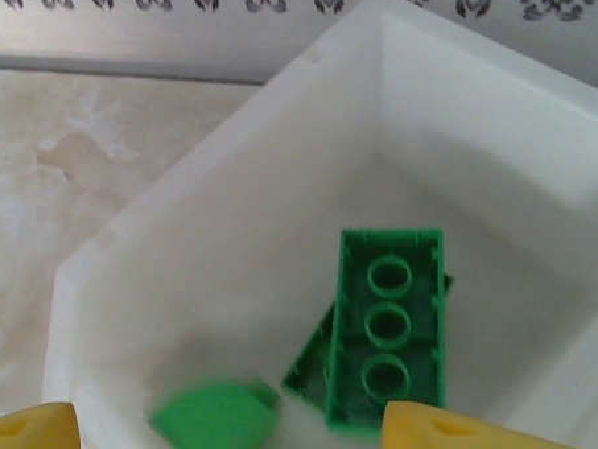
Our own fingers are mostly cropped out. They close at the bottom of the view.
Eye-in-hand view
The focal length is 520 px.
Laterally, the green lego near (x=387, y=358) lies away from the gripper tips by 0.05 m to the right.
Looking through the camera, the green lego near (x=387, y=358) is about 0.15 m away.
